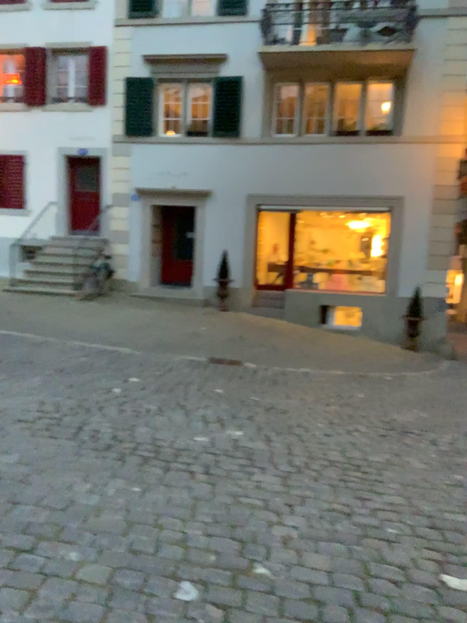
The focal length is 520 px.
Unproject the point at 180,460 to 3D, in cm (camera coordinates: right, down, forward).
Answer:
(-34, 102, 340)

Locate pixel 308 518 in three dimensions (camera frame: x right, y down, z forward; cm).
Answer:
(41, 115, 279)

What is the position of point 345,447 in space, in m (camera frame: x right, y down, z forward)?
(0.88, 1.12, 4.05)

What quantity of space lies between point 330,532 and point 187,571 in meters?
0.84

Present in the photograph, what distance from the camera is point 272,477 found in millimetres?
3297

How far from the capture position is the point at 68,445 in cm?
341

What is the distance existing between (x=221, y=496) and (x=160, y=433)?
1096 millimetres

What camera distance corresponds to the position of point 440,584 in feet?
7.64

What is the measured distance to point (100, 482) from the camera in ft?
9.55

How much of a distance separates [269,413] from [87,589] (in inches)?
116

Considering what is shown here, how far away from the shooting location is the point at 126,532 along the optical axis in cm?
241

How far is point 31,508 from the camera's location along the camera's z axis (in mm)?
2537

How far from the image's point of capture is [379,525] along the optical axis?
2.81 meters

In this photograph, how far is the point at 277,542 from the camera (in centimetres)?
250

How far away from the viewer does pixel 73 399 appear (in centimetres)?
448
